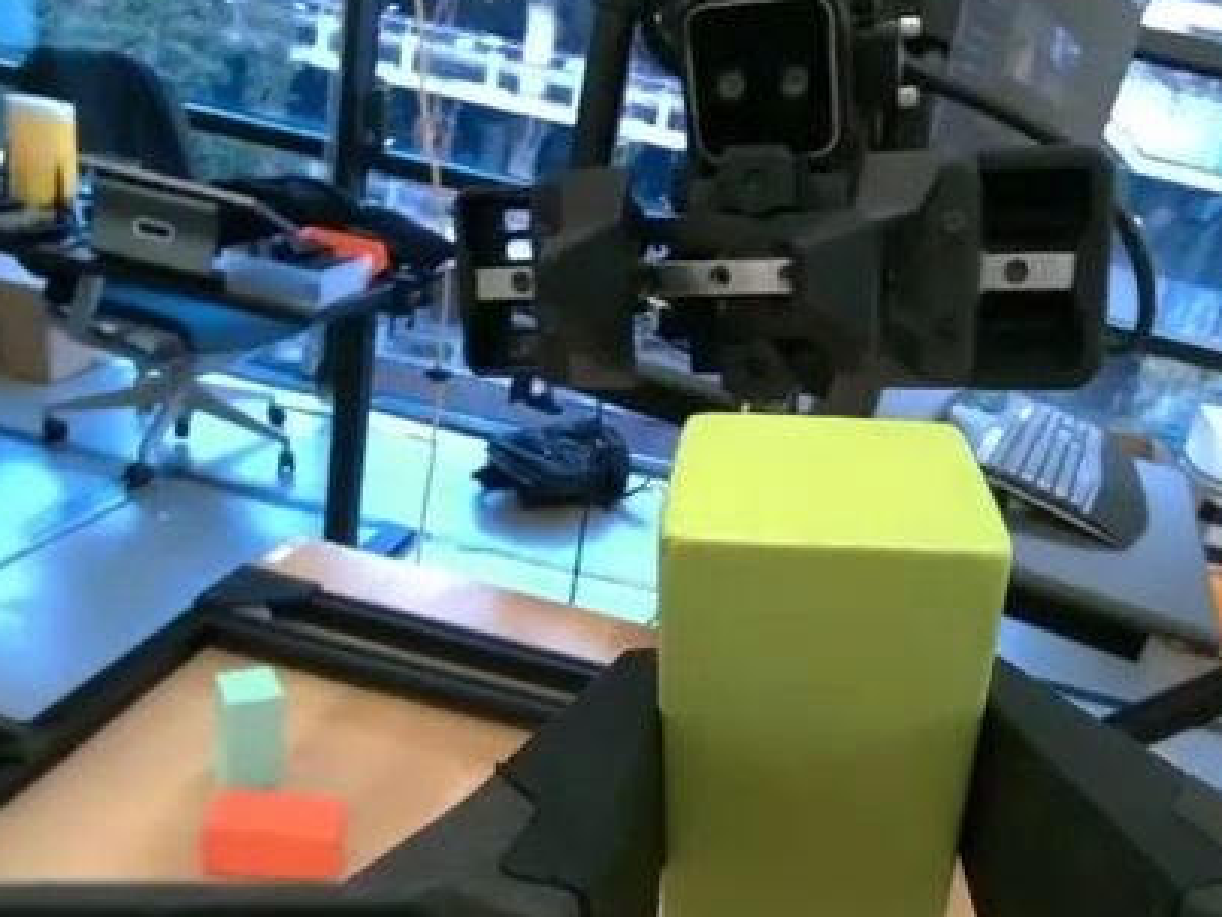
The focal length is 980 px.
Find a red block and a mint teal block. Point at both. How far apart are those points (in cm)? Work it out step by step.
Red block: at (270, 830), depth ≈ 47.8 cm
Mint teal block: at (249, 700), depth ≈ 51.6 cm
Gap in the image plane ≈ 6.4 cm
Depth gap = 51.6 − 47.8 = 3.8 cm
Straight-line distance = √(gap in the image plane² + depth gap²) = √(6.4² + 3.8²) = 7.4 cm
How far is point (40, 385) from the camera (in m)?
3.000
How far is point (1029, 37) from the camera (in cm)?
88.4
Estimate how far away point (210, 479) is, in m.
2.803
